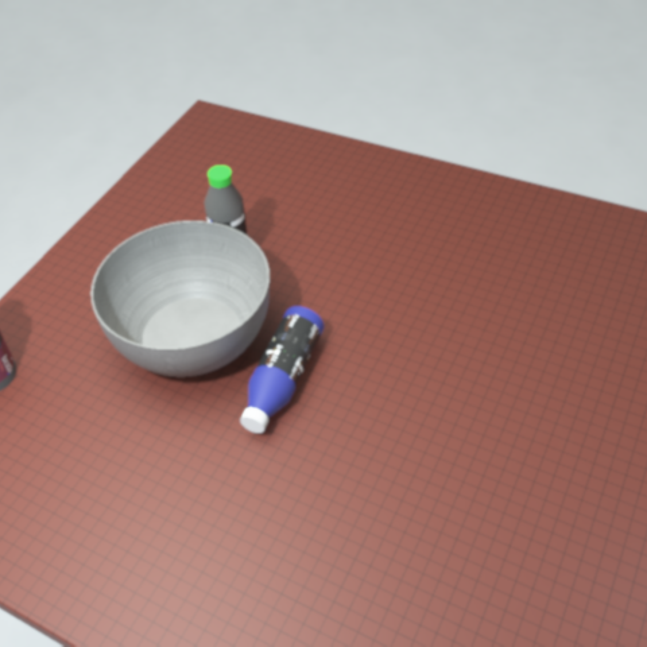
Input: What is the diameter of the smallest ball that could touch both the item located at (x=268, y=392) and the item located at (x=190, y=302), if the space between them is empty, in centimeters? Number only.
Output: 2
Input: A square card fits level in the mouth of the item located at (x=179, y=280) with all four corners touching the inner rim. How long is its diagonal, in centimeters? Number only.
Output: 22
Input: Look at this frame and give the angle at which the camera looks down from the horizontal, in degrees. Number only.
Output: 48
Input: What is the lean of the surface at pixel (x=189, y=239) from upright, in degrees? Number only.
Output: 8
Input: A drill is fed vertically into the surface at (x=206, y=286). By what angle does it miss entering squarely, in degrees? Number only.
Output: 47
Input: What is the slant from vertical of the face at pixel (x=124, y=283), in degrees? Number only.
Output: 20
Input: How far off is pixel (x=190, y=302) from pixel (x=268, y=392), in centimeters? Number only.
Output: 23
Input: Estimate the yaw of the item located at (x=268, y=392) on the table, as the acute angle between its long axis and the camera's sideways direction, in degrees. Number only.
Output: 70
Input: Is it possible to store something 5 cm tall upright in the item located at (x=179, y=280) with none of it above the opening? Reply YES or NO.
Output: YES
